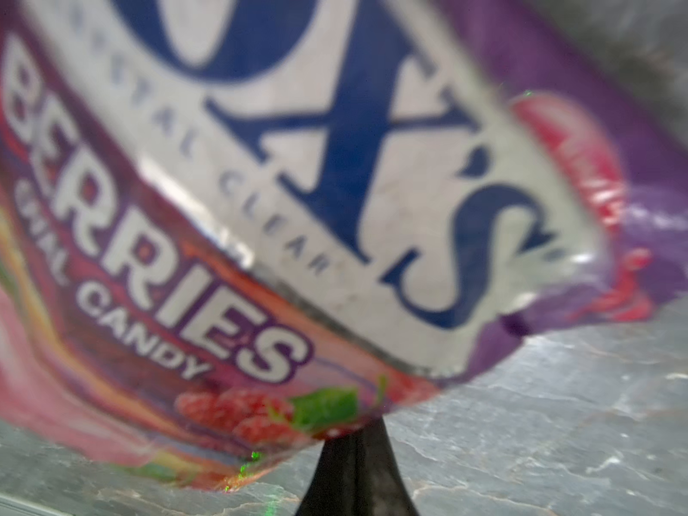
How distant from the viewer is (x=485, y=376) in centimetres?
8.6

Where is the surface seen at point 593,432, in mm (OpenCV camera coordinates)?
(80, 52, 91)

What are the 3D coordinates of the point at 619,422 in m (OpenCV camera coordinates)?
(0.085, 0.047, 0.087)

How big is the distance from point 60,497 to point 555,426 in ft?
0.89

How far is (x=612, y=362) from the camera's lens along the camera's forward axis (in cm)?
7.6

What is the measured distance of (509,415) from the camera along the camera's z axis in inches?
3.66

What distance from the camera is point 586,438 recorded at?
0.09 m

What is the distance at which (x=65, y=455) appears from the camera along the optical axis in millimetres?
159

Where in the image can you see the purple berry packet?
[258, 201]

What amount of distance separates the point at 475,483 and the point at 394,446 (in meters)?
0.04

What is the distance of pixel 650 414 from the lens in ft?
0.27

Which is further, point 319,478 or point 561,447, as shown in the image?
point 561,447

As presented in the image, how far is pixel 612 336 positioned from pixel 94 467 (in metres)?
0.23

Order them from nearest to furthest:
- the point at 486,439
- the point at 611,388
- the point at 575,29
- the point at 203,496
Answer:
the point at 575,29 → the point at 611,388 → the point at 486,439 → the point at 203,496

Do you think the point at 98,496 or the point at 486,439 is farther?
the point at 98,496

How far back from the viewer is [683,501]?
0.333ft

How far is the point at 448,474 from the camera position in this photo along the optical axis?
115 millimetres

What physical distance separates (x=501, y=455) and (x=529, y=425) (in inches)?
0.73
